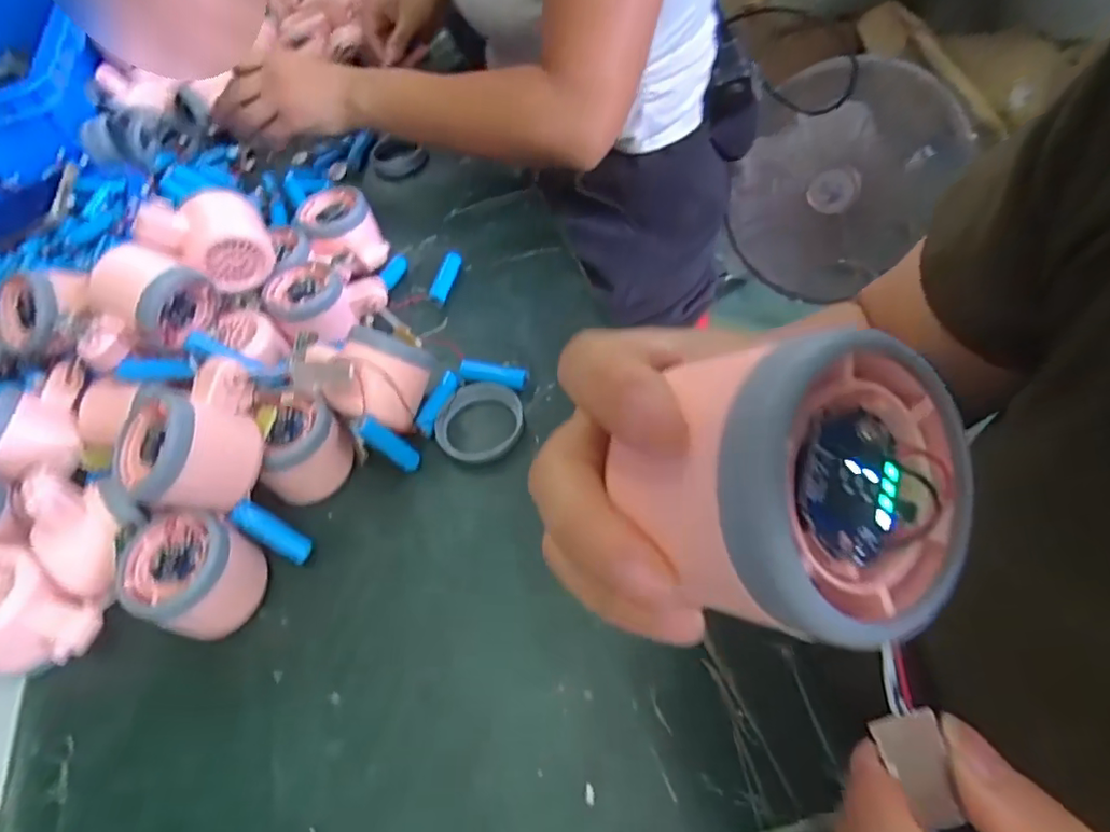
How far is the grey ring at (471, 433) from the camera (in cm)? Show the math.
Edges: (434, 425), (524, 425)
Actual span ≈ 6.0 cm
Apparent span = 524 − 434 = 90 px
Focal length ≈ 630 px
Distance = focal length × actual span / apparent span = 630 × 6.0 / 90 = 42.0 cm
